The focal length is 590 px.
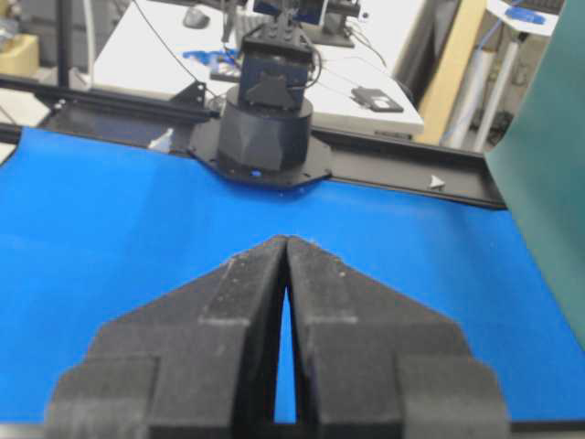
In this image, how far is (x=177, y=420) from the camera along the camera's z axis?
0.078 m

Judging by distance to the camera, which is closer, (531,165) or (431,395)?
(431,395)

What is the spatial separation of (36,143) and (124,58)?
483 mm

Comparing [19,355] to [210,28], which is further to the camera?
[210,28]

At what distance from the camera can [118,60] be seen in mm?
1170

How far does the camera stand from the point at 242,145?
791mm

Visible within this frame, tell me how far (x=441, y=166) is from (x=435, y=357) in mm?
907

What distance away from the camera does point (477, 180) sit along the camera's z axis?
36.96 inches

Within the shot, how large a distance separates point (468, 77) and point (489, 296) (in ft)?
7.196

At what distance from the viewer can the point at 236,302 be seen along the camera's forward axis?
10.0 centimetres

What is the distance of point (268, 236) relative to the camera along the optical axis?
70.3 centimetres

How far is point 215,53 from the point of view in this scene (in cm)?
132.0

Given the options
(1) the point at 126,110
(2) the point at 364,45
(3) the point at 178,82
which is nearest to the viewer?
(1) the point at 126,110

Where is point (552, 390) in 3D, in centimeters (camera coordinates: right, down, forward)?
(25.6, 15.7, 57.7)

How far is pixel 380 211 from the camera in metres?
0.795

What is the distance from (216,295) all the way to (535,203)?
784 millimetres

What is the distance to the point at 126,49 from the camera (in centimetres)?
122.7

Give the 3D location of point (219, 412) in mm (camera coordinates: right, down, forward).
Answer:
(-9, 24, 78)

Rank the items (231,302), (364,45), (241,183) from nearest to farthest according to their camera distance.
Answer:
(231,302) → (241,183) → (364,45)

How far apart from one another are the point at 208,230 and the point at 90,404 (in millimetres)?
615

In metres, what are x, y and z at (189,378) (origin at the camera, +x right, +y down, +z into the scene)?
(-0.013, 0.020, 0.078)

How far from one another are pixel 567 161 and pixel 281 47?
0.390 metres

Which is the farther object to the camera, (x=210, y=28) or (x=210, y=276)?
(x=210, y=28)
